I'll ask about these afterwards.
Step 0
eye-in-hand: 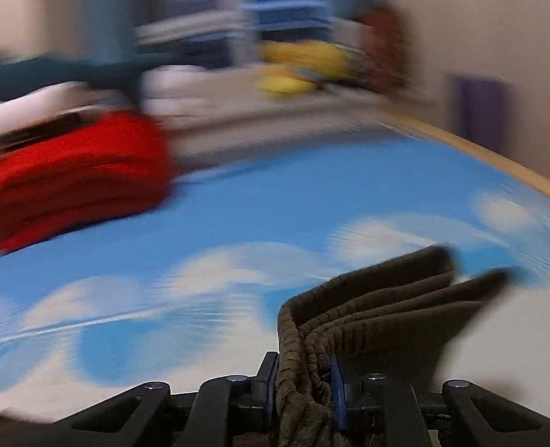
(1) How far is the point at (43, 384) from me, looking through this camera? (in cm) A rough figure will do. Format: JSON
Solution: {"result_cm": 43}
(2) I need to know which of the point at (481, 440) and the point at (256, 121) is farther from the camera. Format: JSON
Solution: {"result": "point at (256, 121)"}
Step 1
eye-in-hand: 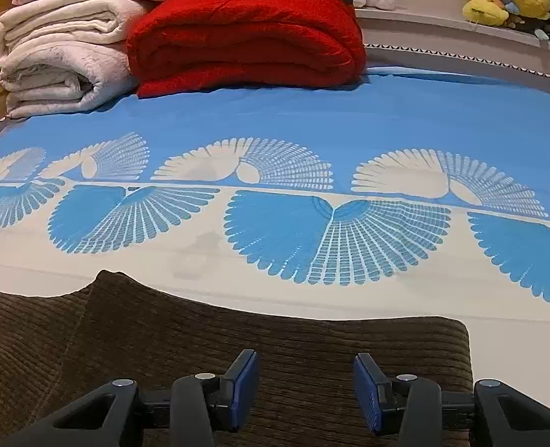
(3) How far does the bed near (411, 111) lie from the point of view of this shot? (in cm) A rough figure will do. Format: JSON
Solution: {"result_cm": 71}
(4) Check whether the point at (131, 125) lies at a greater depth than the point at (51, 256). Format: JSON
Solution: {"result": true}
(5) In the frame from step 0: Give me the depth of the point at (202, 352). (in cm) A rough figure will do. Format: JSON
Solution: {"result_cm": 45}
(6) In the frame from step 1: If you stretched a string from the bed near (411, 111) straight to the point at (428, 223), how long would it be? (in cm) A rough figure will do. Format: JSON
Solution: {"result_cm": 38}
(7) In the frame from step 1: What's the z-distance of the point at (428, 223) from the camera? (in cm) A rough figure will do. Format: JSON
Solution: {"result_cm": 42}
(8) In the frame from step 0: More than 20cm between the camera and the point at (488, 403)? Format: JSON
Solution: {"result": false}
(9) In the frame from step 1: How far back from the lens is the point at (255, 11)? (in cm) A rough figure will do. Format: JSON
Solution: {"result_cm": 73}
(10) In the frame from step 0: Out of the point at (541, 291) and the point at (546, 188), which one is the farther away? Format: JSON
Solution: {"result": "point at (546, 188)"}
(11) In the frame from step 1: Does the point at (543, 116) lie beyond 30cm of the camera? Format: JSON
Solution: {"result": true}
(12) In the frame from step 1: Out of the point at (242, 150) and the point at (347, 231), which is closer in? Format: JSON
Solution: {"result": "point at (347, 231)"}
